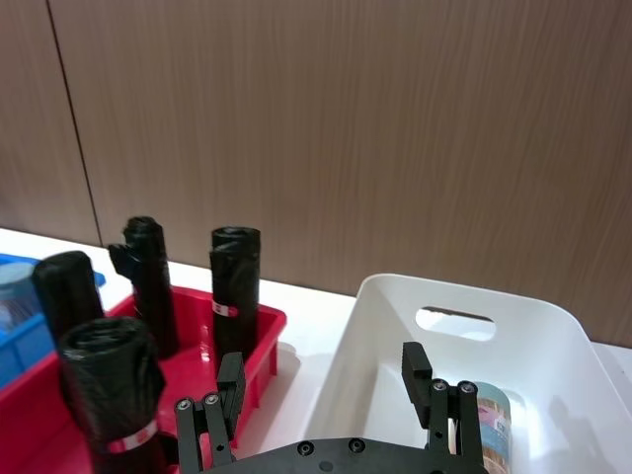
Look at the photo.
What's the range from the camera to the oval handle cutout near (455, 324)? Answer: about 51.4 centimeters
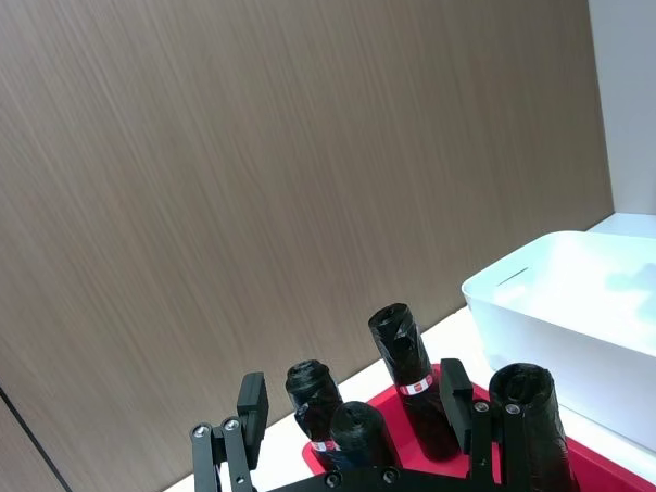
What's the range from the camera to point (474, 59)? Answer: about 64.7 centimeters
